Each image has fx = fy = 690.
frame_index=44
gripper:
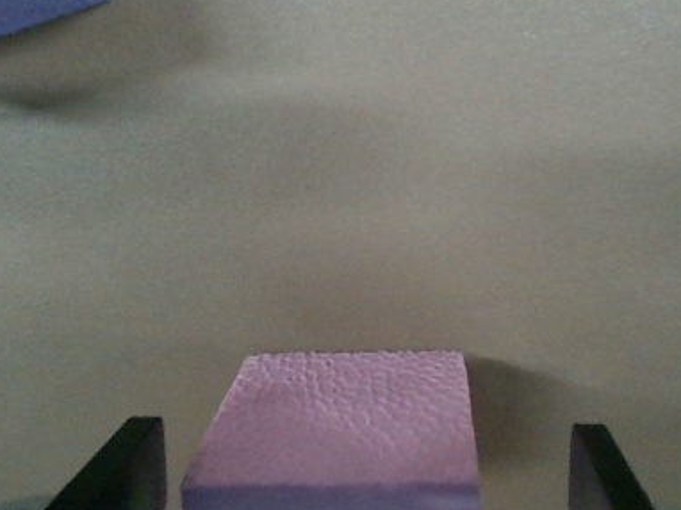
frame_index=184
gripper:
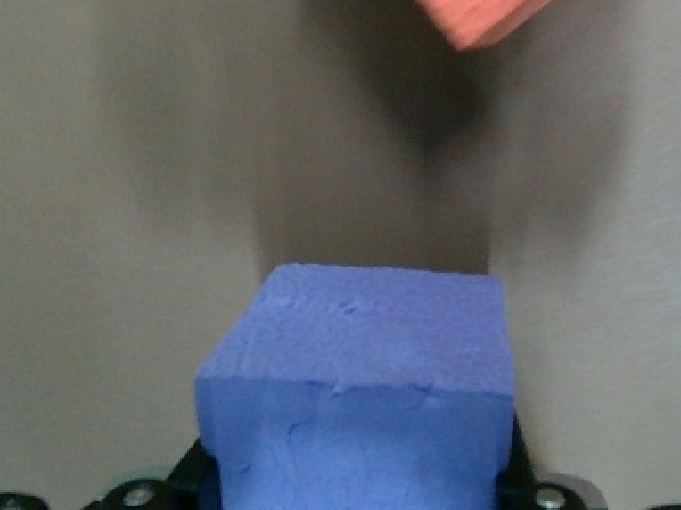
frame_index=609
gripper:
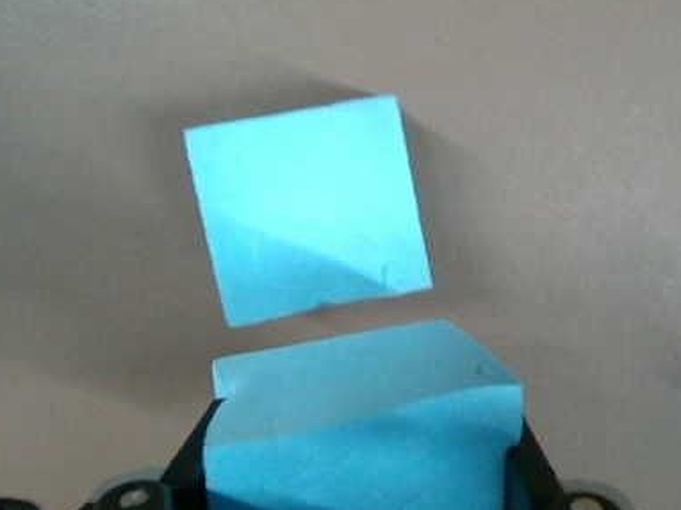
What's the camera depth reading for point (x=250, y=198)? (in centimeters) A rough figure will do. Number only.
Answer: 20
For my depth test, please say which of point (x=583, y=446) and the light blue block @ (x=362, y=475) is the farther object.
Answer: point (x=583, y=446)
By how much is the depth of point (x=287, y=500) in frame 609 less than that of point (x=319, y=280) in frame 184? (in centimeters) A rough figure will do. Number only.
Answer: 4
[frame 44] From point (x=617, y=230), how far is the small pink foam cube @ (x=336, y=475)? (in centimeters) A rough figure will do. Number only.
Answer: 10
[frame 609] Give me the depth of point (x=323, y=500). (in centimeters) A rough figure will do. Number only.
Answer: 13
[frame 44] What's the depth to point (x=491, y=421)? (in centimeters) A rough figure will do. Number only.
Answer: 20
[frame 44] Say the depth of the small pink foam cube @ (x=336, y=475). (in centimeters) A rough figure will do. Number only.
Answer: 13
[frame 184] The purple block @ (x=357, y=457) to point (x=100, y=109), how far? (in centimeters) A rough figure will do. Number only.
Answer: 14
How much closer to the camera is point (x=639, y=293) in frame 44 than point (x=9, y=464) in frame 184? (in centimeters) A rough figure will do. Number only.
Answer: 10
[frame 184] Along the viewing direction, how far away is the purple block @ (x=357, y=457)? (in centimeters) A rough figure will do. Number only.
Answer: 13
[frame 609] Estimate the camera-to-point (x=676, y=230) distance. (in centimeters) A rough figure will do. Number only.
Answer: 26
